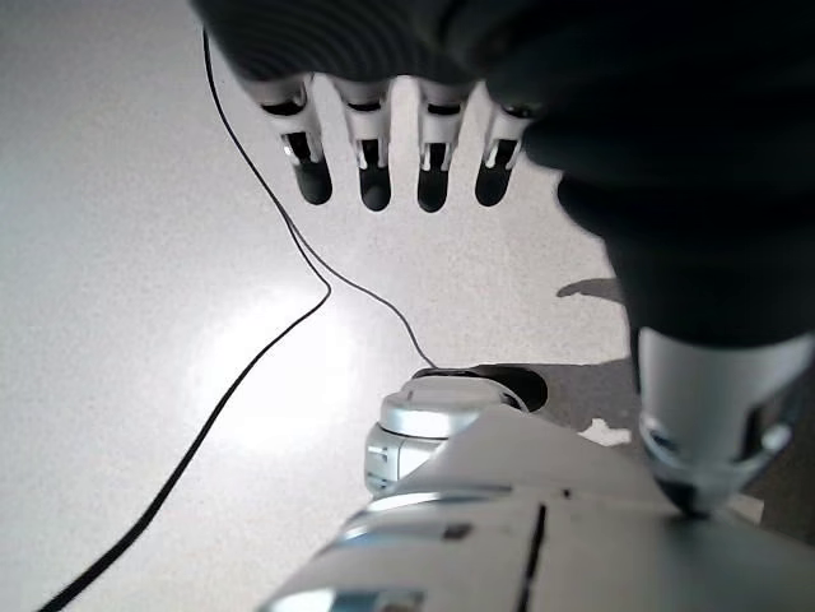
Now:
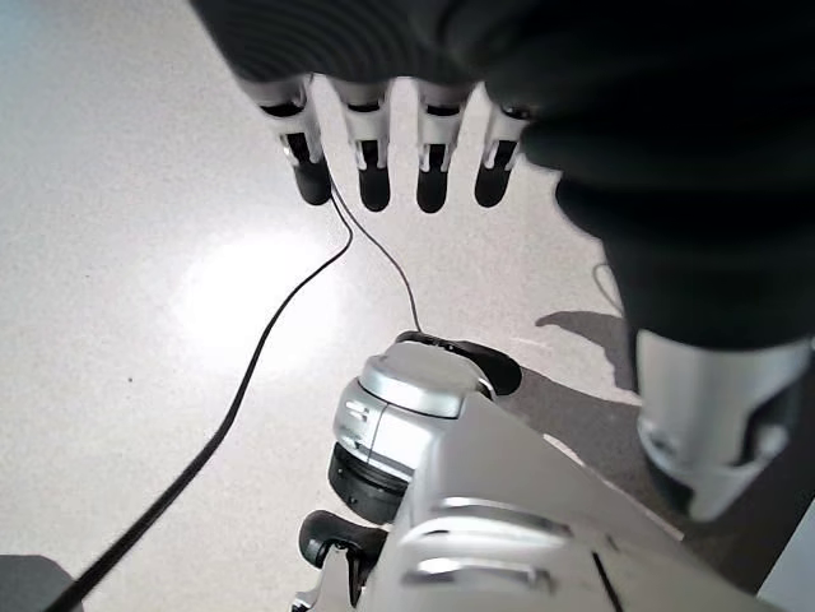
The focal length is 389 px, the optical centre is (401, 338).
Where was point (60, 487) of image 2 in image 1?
out of view
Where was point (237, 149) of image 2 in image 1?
[205, 241]
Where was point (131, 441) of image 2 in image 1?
[172, 561]
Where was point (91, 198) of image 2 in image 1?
[75, 327]
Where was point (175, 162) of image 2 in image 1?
[148, 270]
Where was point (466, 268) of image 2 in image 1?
[459, 291]
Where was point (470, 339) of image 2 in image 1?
[483, 361]
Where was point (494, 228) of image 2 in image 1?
[474, 245]
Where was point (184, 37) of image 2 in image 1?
[128, 151]
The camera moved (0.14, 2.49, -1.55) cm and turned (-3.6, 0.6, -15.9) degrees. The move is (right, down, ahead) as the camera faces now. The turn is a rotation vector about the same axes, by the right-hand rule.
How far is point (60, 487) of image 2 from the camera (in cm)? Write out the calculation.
Match in image 1: out of view, so can't triangulate
Depth ≈ 59.2 cm
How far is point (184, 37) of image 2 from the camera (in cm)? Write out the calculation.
Match in image 1: (128, 151)
Lens distortion: small
Without the rotation = (128, 151) rotated by (3.6, -0.6, 15.9) degrees = (179, 46)
Shift in y = 46 - 37 = 9 px, too small to triangulate
Depth ≈ 65.0 cm
